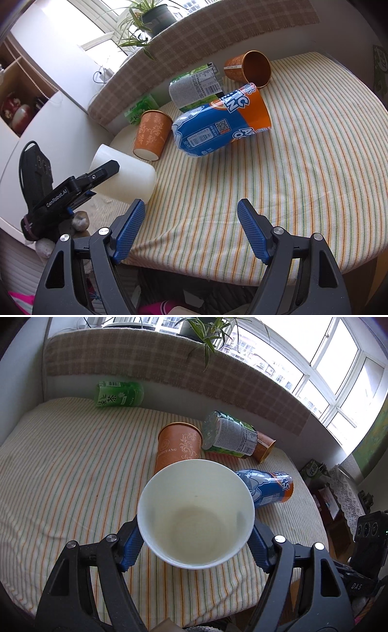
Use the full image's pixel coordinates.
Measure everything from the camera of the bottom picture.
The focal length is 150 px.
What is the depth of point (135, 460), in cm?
22.2
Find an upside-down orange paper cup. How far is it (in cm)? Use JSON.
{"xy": [178, 446], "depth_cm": 18.7}
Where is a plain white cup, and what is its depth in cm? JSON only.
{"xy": [196, 511], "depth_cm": 13.4}
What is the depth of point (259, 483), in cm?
19.7
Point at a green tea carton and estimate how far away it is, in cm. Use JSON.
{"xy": [119, 394], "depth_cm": 27.0}
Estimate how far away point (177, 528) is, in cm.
12.9
